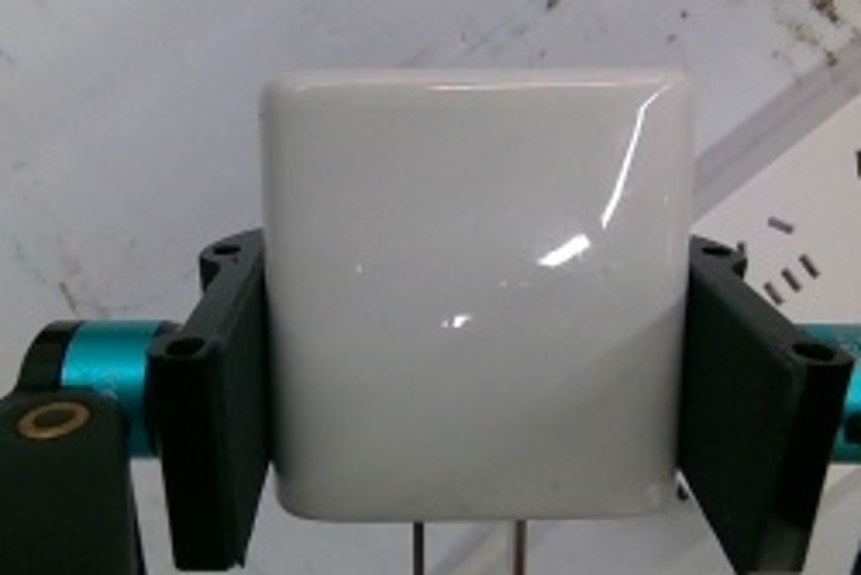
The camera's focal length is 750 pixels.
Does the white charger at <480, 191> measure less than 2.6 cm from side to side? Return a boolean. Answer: False
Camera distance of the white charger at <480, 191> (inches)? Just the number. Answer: 3.5
